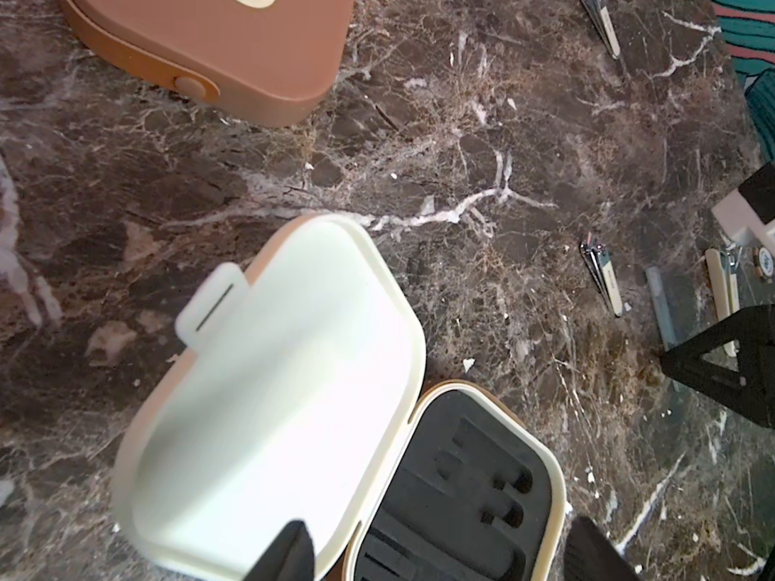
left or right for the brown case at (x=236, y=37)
For the brown case at (x=236, y=37), it's left.
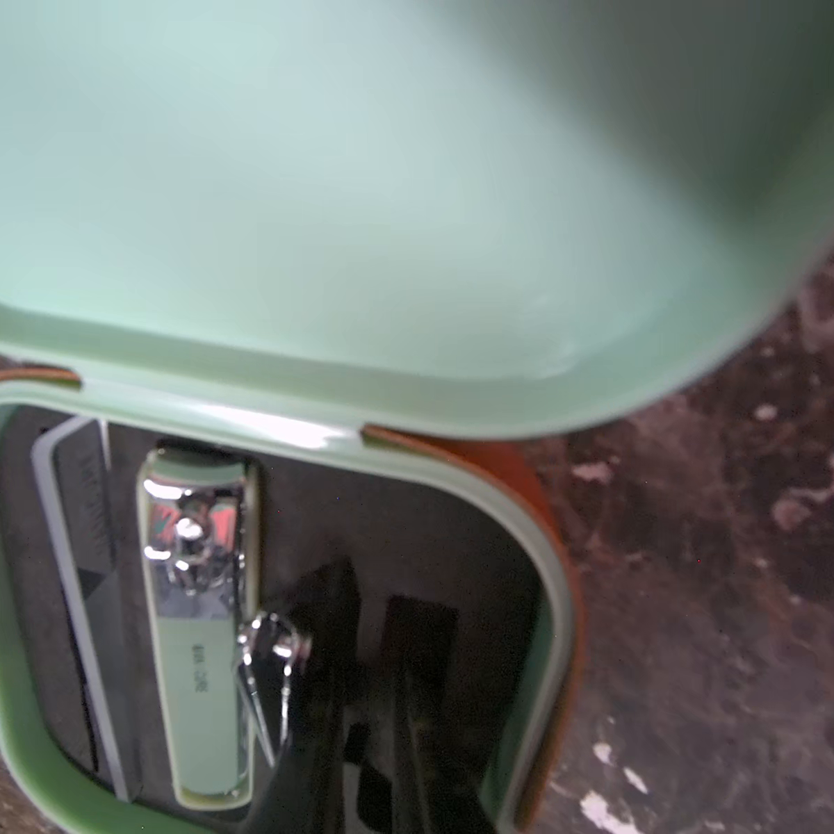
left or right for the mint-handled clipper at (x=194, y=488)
For the mint-handled clipper at (x=194, y=488), it's left.
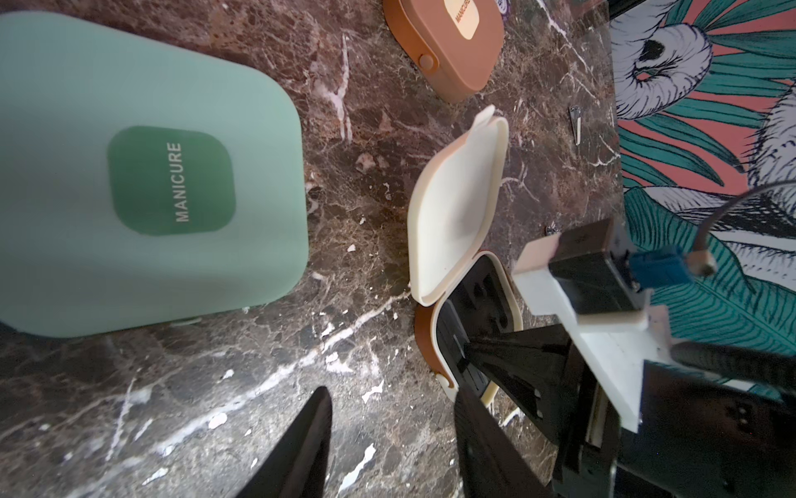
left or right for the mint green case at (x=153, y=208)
For the mint green case at (x=153, y=208), it's left.
